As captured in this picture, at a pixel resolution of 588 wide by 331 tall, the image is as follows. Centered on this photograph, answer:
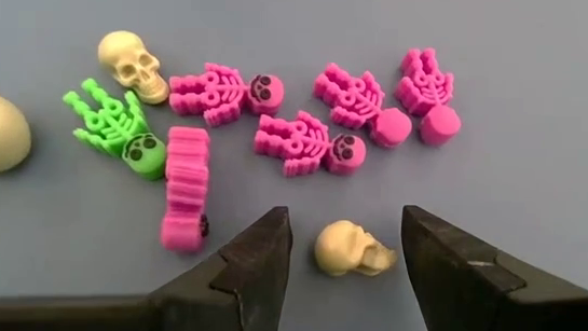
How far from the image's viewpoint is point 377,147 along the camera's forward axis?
4.55 inches

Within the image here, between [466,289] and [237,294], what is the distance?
1.75 inches

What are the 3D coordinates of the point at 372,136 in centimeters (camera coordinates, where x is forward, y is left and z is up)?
(11.3, -2.6, 1.0)

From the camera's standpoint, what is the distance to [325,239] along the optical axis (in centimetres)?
9.8

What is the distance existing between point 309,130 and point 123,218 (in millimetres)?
59

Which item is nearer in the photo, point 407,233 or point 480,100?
point 407,233

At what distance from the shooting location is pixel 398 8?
5.22 inches

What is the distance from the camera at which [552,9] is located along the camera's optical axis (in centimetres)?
14.2

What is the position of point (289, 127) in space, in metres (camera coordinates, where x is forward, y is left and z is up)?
(0.105, 0.001, 0.011)

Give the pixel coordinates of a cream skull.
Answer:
(352, 249)

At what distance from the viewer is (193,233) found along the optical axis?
0.305ft

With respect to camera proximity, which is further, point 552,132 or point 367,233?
point 552,132

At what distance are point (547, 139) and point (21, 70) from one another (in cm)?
17.8

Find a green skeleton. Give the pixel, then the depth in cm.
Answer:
(118, 126), 9.8 cm

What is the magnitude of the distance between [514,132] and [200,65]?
113 mm

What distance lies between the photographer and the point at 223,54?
0.119m

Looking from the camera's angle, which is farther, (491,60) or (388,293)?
(491,60)

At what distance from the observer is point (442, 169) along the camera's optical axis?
116 mm

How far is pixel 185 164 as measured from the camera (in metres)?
0.094
